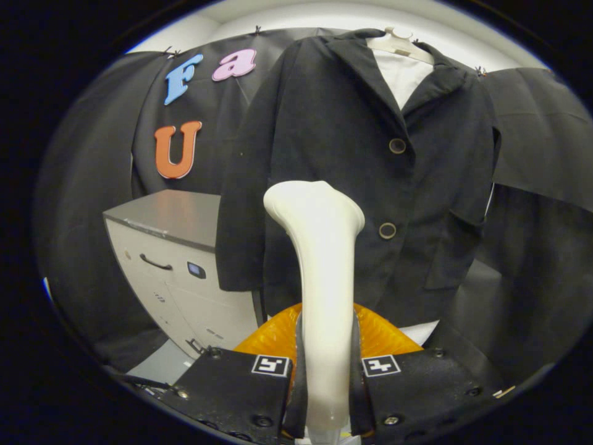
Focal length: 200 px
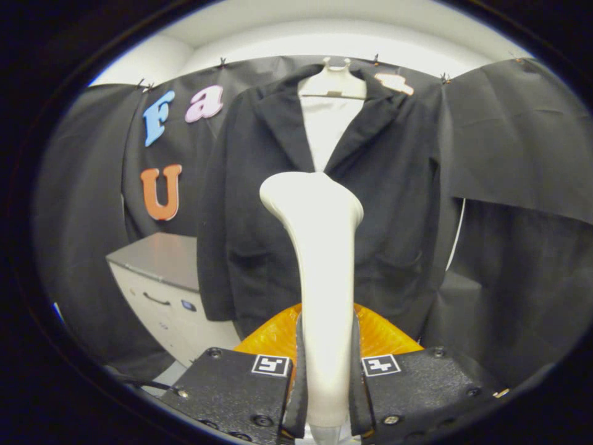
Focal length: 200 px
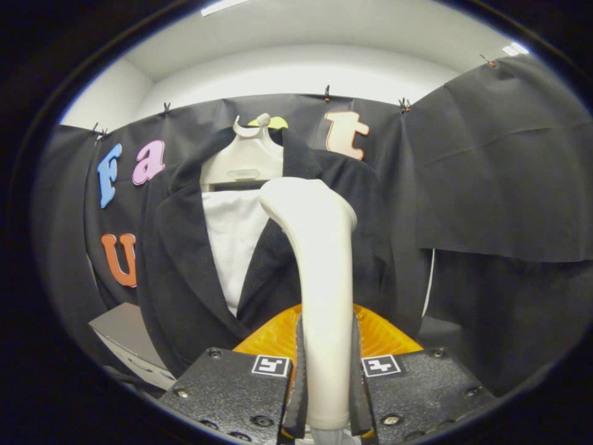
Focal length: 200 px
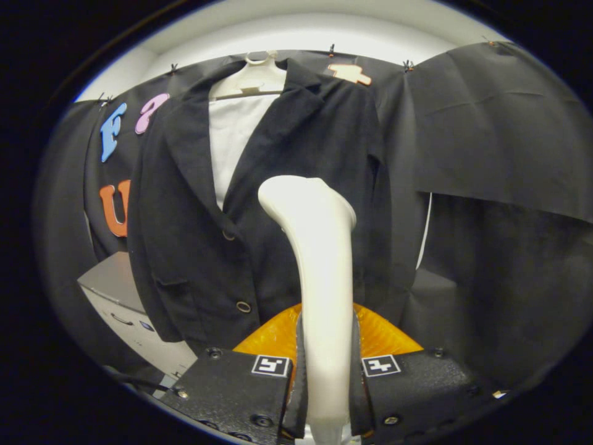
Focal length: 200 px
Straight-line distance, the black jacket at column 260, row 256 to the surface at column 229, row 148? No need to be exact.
Roughly 7 inches.
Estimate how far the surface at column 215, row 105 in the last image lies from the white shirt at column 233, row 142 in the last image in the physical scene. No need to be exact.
Roughly 4 inches.
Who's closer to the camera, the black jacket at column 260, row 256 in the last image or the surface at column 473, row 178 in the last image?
The black jacket at column 260, row 256 in the last image.
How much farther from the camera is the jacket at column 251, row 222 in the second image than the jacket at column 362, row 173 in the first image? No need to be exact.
3 inches.
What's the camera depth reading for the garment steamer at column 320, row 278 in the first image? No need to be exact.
Roughly 4 inches.
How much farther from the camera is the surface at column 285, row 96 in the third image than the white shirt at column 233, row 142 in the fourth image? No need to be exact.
18 inches.
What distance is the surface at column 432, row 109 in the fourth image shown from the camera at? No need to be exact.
Roughly 19 inches.
